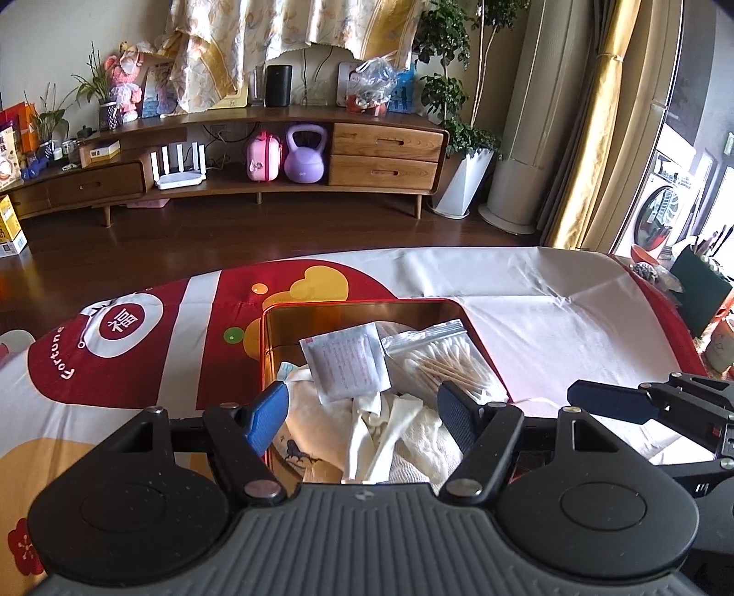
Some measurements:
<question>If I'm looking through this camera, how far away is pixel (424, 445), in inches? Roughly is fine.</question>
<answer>Roughly 8 inches.</answer>
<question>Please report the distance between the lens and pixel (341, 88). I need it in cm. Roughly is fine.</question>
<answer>Roughly 140 centimetres.</answer>
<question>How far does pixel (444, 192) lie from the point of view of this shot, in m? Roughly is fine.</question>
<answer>Roughly 1.60 metres.</answer>
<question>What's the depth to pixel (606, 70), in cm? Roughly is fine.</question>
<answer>Roughly 94 centimetres.</answer>
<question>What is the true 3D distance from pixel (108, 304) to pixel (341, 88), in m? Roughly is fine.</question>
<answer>Roughly 1.50 metres.</answer>
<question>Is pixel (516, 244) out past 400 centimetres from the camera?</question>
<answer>No.</answer>
